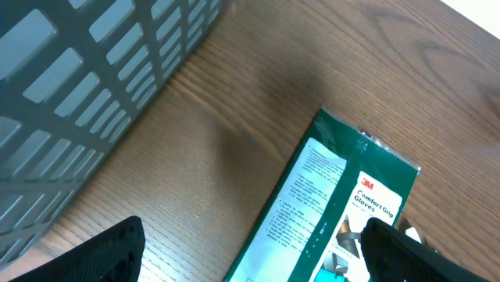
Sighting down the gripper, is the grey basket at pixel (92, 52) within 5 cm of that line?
nope
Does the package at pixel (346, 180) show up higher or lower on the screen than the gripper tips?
The package at pixel (346, 180) is higher in the frame.
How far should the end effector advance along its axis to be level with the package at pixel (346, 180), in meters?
It's 0.163 m.
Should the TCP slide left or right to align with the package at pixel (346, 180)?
Right, I think.
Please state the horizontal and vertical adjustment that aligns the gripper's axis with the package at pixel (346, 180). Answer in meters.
In the gripper frame, pointing the fingers straight at the package at pixel (346, 180) calls for a shift of 0.106 m right and 0.090 m down.
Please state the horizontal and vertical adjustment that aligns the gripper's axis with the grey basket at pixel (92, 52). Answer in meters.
It's 0.073 m left and 0.058 m up in the gripper's frame.
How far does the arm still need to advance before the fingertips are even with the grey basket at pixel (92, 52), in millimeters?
The grey basket at pixel (92, 52): 52 mm.
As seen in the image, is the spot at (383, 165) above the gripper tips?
Yep.
